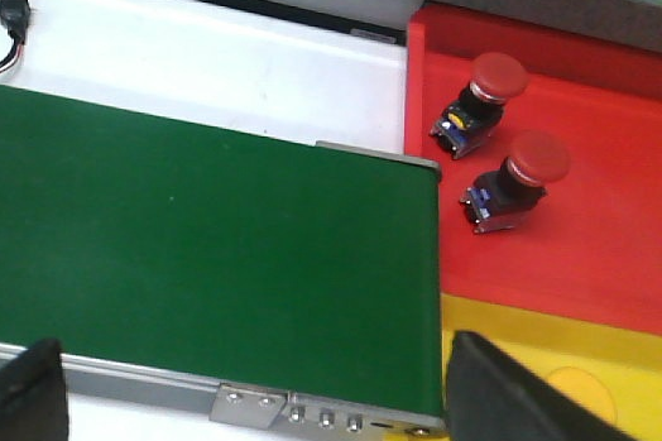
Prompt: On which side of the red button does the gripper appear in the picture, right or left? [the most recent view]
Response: left

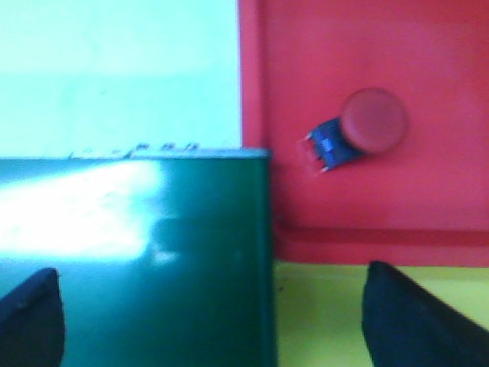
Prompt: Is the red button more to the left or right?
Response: right

